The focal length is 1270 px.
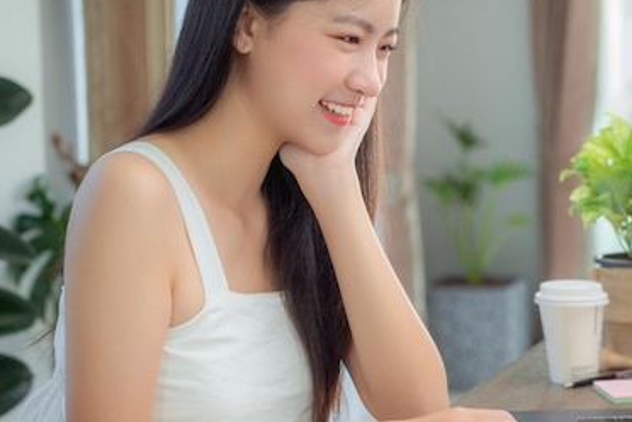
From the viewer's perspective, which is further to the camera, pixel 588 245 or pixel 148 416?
pixel 588 245

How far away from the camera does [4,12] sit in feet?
10.5

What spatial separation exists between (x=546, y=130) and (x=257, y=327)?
3957 millimetres

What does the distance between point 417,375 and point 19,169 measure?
193 cm

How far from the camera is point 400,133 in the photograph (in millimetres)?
5058

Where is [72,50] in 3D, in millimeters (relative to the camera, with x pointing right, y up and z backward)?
(-765, 504, -4057)

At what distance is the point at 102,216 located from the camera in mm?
1417

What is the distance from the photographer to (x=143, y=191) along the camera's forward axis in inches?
56.9

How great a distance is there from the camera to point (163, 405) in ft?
4.89

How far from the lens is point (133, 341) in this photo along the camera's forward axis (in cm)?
136

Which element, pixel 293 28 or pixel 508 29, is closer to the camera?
pixel 293 28

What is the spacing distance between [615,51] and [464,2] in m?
0.70

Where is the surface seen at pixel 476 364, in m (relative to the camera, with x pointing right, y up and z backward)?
(0.66, -0.64, -5.22)

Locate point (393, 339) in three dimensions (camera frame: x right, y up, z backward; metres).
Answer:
(0.10, -0.16, -1.59)

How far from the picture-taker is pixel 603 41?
5.27 m

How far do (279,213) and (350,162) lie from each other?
0.13m

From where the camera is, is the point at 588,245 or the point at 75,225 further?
the point at 588,245

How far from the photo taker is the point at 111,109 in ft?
12.5

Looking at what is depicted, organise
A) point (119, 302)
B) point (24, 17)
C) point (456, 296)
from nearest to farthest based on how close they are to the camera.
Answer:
point (119, 302), point (24, 17), point (456, 296)

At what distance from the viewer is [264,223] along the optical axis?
168 centimetres

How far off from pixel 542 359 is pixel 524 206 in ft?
11.9

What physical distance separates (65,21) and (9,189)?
960mm

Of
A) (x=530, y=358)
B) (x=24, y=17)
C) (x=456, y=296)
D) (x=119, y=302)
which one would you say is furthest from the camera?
(x=456, y=296)
